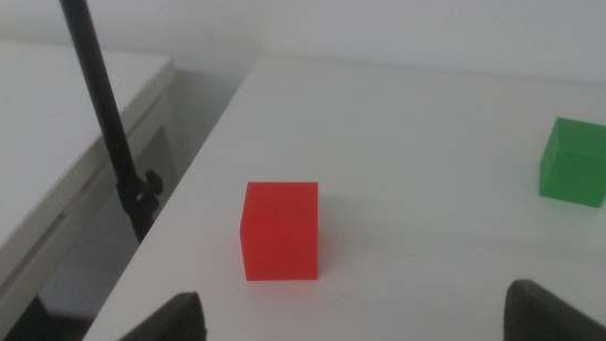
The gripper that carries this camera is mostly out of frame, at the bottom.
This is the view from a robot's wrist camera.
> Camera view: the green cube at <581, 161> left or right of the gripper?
right
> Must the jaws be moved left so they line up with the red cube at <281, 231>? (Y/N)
Y
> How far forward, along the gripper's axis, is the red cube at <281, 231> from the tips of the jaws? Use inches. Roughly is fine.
around 7in
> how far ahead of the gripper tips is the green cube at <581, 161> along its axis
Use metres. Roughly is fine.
around 0.28m
